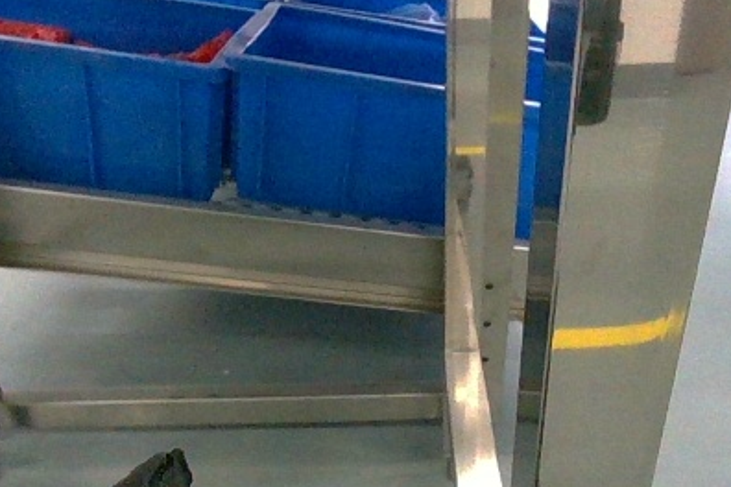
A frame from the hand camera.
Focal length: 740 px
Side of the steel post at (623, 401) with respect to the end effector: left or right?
right

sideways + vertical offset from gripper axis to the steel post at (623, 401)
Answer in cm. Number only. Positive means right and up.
(5, -6)

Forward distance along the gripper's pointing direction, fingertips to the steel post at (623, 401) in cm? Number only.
9

